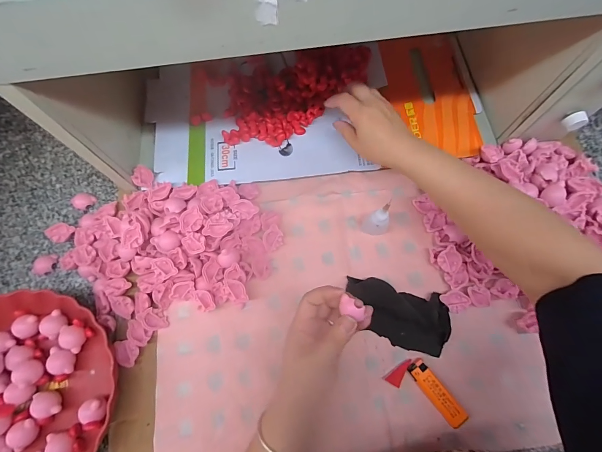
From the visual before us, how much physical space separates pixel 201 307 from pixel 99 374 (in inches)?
6.00

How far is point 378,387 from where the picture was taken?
375mm

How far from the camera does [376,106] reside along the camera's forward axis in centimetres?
36.2

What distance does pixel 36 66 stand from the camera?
0.241 meters

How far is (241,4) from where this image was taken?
0.218 m

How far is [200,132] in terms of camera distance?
0.472m

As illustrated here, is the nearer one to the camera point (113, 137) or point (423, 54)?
point (113, 137)

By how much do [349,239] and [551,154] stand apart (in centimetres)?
31.2

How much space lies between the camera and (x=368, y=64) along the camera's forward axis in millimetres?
505

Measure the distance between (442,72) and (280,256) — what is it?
0.404 meters

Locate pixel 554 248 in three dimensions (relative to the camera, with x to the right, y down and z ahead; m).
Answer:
(0.230, 0.020, 0.274)

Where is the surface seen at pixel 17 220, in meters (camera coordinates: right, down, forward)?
(-0.424, -0.008, 0.450)

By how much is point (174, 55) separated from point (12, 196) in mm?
415

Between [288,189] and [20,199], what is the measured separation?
0.411 m

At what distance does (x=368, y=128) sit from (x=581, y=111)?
279 mm

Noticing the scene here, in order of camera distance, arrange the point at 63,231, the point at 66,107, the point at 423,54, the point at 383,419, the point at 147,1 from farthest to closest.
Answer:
the point at 423,54 → the point at 63,231 → the point at 383,419 → the point at 66,107 → the point at 147,1

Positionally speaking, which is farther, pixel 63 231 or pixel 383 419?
pixel 63 231

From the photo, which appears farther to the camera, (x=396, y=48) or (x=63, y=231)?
(x=396, y=48)

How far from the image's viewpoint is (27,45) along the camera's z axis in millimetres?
224

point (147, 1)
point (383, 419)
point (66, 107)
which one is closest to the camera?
point (147, 1)

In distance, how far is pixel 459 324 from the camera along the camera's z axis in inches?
15.68

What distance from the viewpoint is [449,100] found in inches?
18.68

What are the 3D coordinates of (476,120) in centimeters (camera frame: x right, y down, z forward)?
(27.4, -16.4, 46.8)
